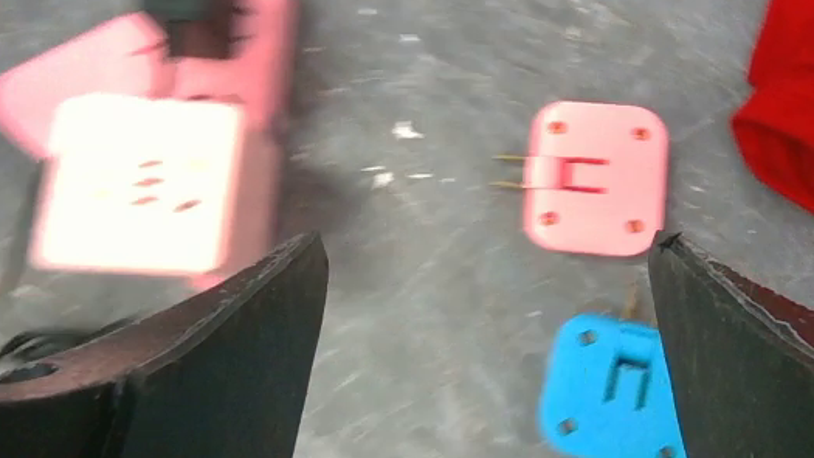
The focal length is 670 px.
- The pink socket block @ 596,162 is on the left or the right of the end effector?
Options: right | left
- right
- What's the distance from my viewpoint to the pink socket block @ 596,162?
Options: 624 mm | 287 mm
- 287 mm
